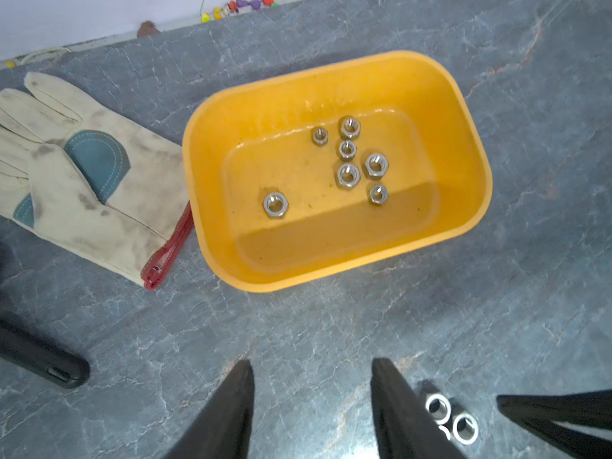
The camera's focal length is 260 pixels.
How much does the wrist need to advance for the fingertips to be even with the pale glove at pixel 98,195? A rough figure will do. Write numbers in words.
eighteen centimetres
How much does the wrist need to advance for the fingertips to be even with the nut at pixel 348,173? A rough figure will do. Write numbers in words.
twenty-one centimetres
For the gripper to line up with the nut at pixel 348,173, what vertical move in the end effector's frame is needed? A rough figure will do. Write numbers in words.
one centimetre up
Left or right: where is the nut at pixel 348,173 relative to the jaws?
right
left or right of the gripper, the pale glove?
left
